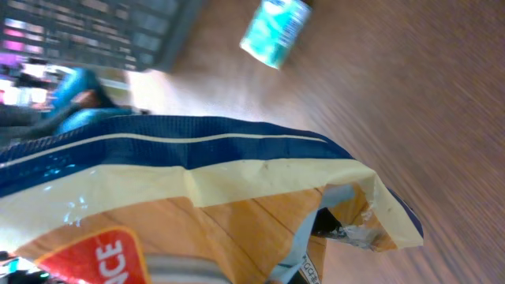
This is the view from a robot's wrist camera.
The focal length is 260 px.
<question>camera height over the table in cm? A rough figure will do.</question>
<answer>24 centimetres</answer>
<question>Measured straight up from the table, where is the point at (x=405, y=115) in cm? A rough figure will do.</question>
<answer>0 centimetres</answer>
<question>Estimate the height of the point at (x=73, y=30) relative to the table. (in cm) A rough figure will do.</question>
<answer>18 centimetres</answer>
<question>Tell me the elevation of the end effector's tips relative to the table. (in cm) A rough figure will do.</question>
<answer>17 centimetres</answer>
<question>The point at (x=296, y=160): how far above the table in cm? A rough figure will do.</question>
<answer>17 centimetres</answer>
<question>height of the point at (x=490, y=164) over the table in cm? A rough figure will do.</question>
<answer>0 centimetres</answer>
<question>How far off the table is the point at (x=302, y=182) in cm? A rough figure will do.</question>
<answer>17 centimetres</answer>
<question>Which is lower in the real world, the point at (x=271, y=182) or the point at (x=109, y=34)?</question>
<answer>the point at (x=109, y=34)</answer>
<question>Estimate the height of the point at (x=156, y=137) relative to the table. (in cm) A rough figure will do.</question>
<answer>20 centimetres</answer>
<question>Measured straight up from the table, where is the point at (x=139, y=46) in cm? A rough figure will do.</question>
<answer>8 centimetres</answer>
